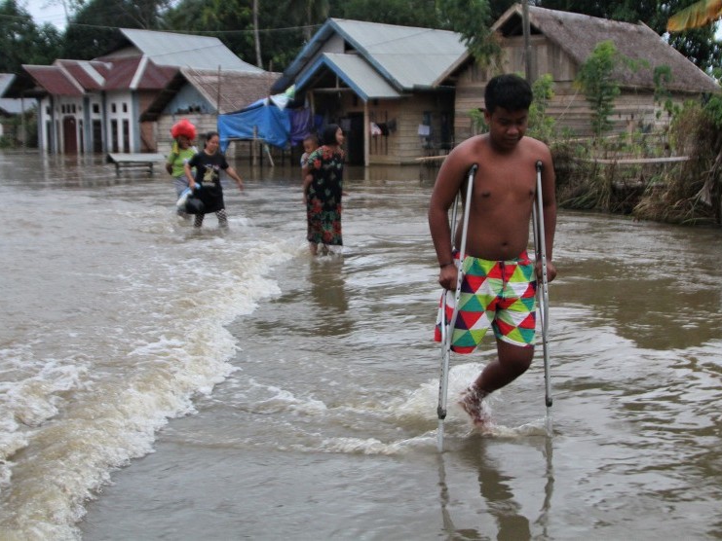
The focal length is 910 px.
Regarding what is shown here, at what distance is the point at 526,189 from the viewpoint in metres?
4.25

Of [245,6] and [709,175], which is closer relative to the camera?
[709,175]

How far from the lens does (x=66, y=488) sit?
12.4 ft

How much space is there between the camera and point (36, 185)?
22.6m

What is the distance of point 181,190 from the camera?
41.1 feet

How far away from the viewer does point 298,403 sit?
16.6 ft

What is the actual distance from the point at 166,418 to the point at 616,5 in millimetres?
30954

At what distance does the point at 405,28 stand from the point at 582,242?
952 inches

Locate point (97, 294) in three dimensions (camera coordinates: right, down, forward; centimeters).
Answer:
(-234, 21, 811)

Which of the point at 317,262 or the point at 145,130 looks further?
the point at 145,130

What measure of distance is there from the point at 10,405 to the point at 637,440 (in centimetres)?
325

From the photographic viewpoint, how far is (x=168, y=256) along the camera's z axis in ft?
34.3

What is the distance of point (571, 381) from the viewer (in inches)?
212

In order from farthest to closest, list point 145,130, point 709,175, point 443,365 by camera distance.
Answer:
point 145,130 → point 709,175 → point 443,365

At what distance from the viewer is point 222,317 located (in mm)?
7259

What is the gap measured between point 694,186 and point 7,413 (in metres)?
10.8

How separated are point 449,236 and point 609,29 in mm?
24853

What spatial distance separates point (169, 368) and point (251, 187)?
1720 centimetres

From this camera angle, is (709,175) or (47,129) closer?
(709,175)

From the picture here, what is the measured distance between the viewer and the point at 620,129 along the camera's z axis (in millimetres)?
24526

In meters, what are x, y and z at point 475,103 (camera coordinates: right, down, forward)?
(3.57, -5.23, 28.65)

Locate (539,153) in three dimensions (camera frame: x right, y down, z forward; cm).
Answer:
(84, -55, 432)

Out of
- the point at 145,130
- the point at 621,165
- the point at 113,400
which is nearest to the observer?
the point at 113,400
